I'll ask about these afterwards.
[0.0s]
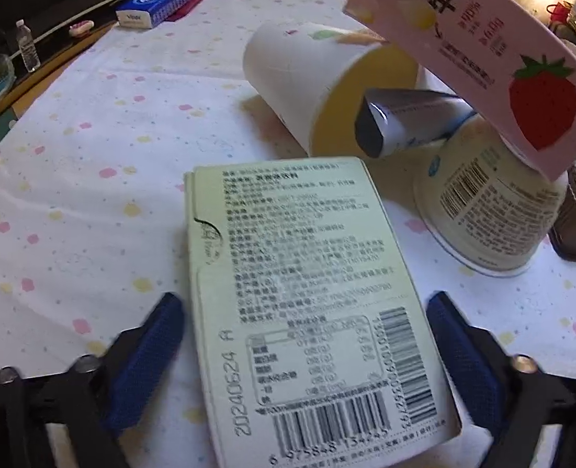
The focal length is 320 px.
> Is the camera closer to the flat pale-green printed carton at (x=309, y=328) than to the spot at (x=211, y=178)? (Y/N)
Y
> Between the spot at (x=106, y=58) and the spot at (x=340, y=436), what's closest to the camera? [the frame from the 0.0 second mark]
the spot at (x=340, y=436)
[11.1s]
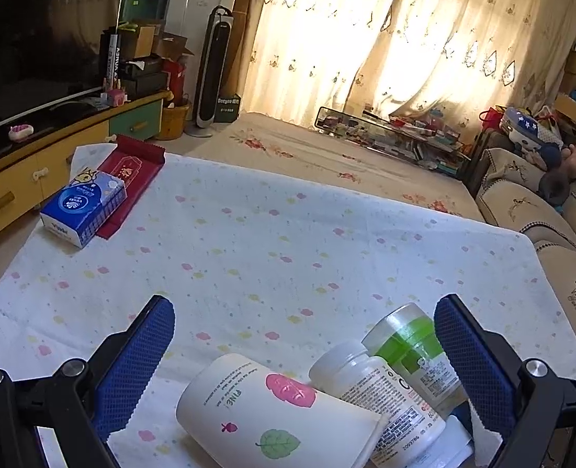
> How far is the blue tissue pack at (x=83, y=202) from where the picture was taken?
24.0 centimetres
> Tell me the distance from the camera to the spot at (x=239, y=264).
27.2 centimetres
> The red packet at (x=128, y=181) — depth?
29.9 centimetres
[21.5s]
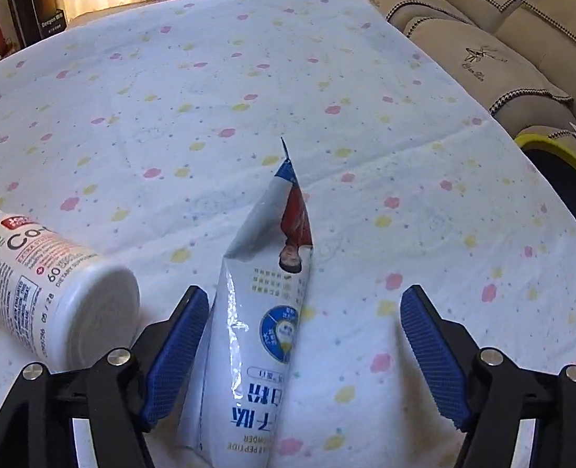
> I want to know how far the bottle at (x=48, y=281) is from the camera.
7.5 centimetres
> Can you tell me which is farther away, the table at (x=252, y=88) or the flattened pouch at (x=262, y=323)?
the table
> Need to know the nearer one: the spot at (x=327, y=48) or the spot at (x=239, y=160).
the spot at (x=239, y=160)
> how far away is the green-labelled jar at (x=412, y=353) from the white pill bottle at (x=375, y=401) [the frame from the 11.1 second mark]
4.5 centimetres
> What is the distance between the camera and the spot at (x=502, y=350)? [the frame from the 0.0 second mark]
7.0 centimetres
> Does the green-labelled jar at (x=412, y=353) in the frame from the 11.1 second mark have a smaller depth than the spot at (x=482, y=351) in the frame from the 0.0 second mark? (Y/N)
N
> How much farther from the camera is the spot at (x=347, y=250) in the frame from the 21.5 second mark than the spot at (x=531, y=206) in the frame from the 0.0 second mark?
4.3 centimetres
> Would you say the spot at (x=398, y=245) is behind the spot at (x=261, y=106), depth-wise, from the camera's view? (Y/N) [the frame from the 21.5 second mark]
N
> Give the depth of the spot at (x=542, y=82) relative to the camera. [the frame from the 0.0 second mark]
6.7 centimetres
